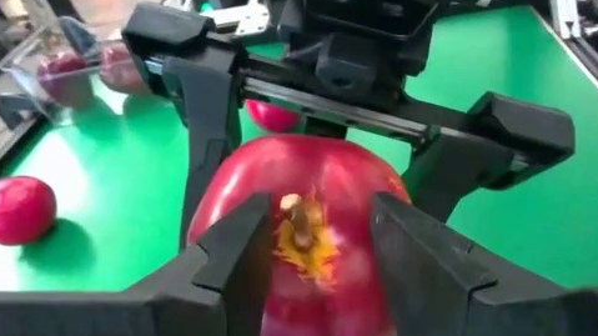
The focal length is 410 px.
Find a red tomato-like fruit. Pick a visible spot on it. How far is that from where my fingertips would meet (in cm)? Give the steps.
Where the fingertips would meet: at (327, 213), depth ≈ 11.0 cm
Red tomato-like fruit: at (16, 206), depth ≈ 38.6 cm
Forward = object depth - fingertip depth = 38.6 - 11.0 = 27.6 cm
Right of the fingertips ≈ -27.3 cm
Down from the fingertips ≈ 4.3 cm
Distance = √(forward² + right² + down²) = √(27.6² + (-27.3)² + 4.3²) = 39.1 cm
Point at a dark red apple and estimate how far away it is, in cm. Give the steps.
Location: (119, 74)
Edge pixels: (104, 47), (131, 94)
Size in pixels = √((131 - 104)² + (94 - 47)²) = 54 px
Actual size ≈ 7.6 cm
Depth = focal length · actual size / size in pixels = 410 · 7.6 / 54 = 57.7 cm
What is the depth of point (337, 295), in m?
0.10
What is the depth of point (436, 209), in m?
0.16
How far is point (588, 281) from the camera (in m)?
0.27
